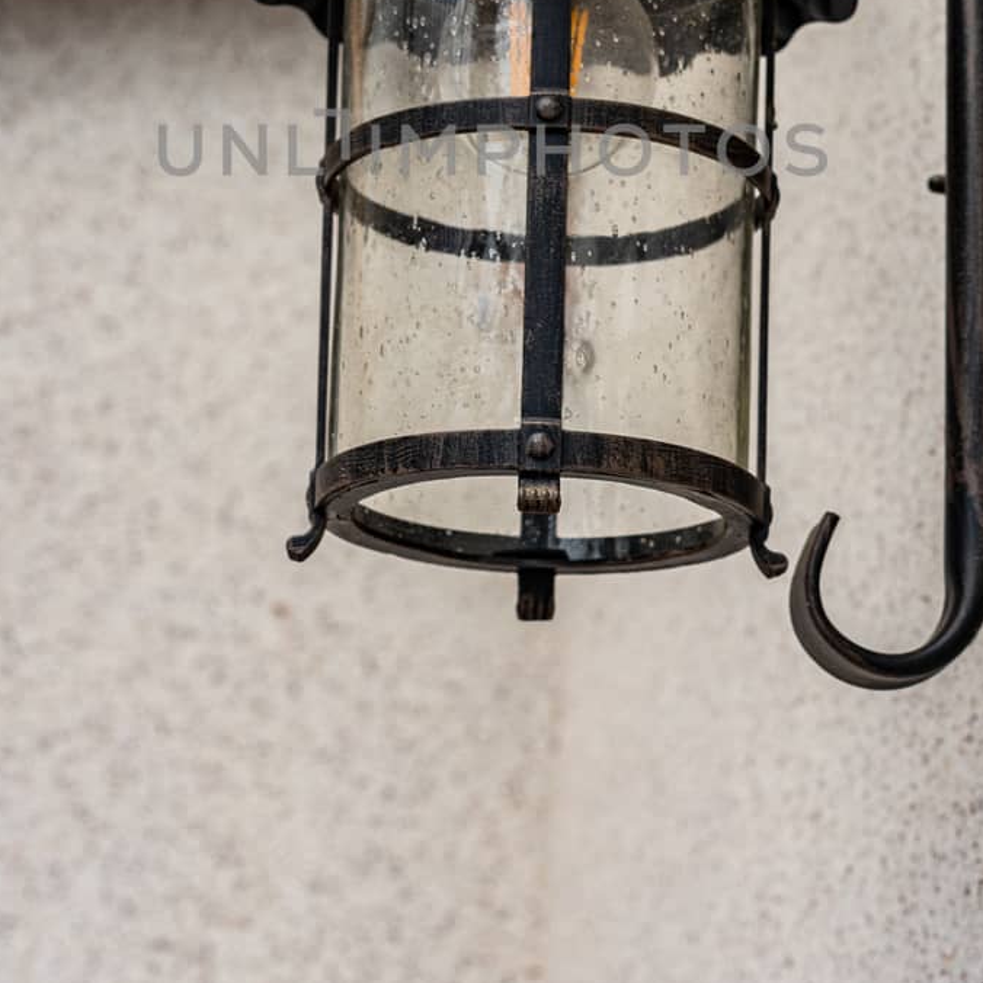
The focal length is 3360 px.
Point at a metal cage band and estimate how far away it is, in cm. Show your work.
Position in the image: (579, 464)
Edges: (314, 487), (765, 511)
Size in pixels = sqrt((765 - 314)^2 + (511 - 487)^2) = 452 px
Physical size ≈ 12.1 cm
Distance from the camera = focal length * physical size / size in pixels = 3360 * 12.1 / 452 = 89.9 cm
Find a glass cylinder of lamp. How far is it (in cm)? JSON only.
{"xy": [479, 173], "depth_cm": 90.1}
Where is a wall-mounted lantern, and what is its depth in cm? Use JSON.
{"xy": [646, 41], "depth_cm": 91.9}
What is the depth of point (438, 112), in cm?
90.5
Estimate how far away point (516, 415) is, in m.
0.88
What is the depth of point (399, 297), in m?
0.91
